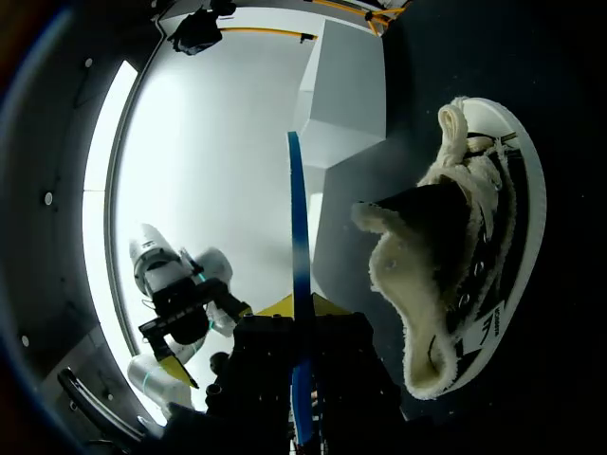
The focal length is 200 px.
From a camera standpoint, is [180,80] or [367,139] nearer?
[367,139]

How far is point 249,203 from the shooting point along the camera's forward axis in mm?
1432

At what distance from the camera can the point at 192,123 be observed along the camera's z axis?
1282 mm

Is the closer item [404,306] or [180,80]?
[404,306]

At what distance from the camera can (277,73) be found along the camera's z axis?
132.6 centimetres

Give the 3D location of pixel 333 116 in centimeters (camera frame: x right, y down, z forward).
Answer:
(4.7, -17.9, 29.4)

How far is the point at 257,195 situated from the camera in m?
1.435

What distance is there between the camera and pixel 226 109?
131.0 centimetres

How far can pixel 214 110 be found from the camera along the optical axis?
51.04 inches

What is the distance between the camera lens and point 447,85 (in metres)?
0.156

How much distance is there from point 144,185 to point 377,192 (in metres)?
1.775

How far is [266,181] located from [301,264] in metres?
1.402

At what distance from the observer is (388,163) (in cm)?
30.6

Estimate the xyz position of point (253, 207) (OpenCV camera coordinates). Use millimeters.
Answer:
(-375, -130, 1439)

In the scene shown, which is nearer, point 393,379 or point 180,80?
point 393,379

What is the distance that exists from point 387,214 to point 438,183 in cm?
5.1

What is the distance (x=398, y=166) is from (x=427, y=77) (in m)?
0.154
